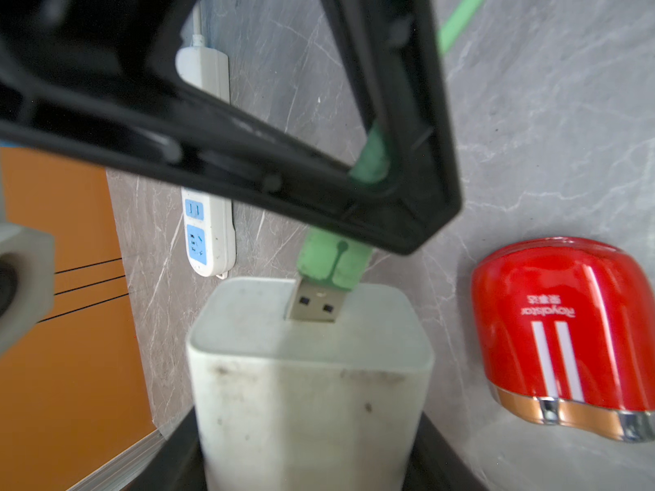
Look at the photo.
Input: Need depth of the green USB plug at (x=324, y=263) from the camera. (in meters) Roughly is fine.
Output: The depth is 0.06 m.
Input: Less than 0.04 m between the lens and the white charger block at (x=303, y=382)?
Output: No
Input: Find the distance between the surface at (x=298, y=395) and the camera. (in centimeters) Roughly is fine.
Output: About 6 cm.
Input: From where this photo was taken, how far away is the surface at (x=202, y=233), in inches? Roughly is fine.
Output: Depth: 10 in.
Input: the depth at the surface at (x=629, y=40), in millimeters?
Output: Approximately 107 mm.
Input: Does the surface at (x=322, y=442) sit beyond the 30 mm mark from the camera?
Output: Yes
